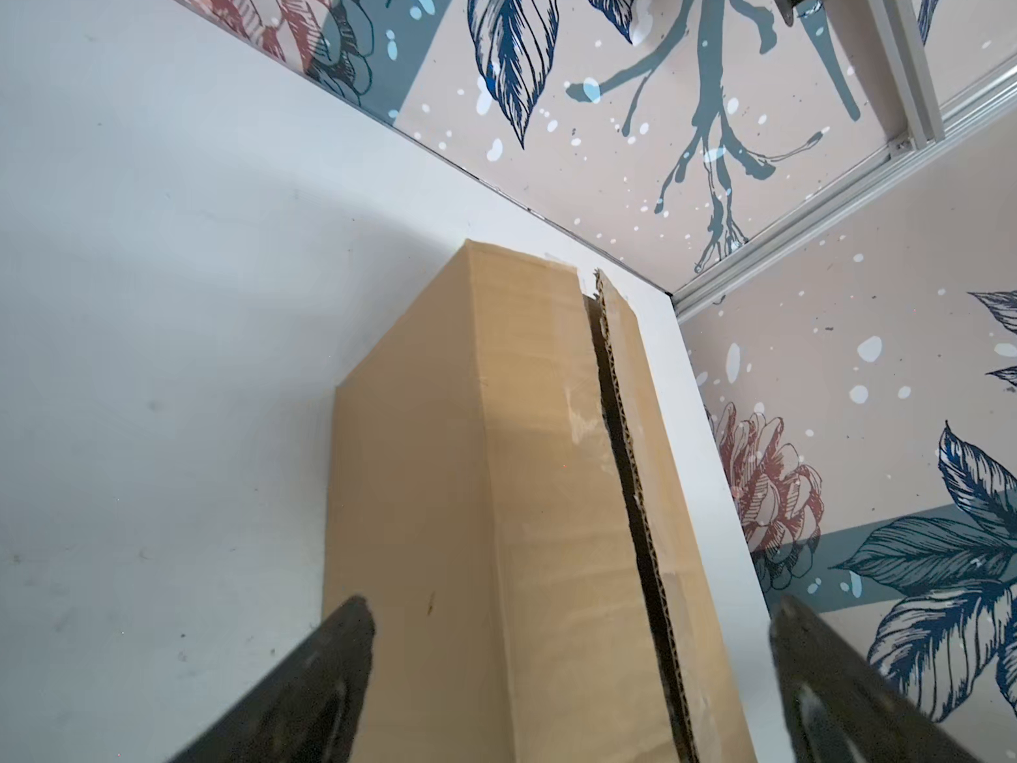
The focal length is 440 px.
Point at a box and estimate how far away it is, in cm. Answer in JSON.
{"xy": [508, 538], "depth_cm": 15.4}
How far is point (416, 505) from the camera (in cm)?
19.1
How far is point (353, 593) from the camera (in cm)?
21.9
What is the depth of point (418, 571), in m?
0.181
